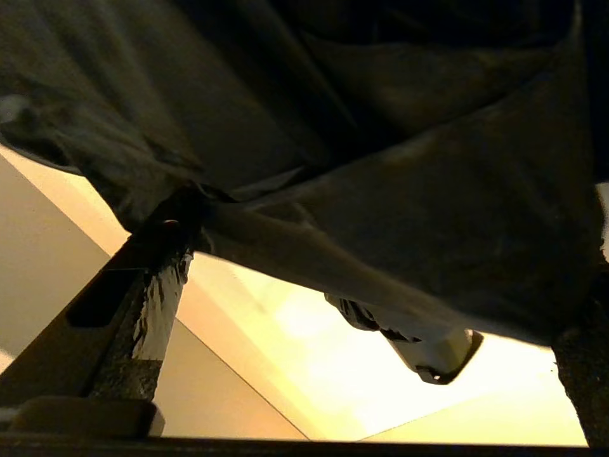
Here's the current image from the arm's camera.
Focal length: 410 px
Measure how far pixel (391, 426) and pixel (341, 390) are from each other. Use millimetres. 78
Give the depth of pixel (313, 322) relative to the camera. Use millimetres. 218
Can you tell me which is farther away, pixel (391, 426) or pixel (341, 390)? pixel (391, 426)
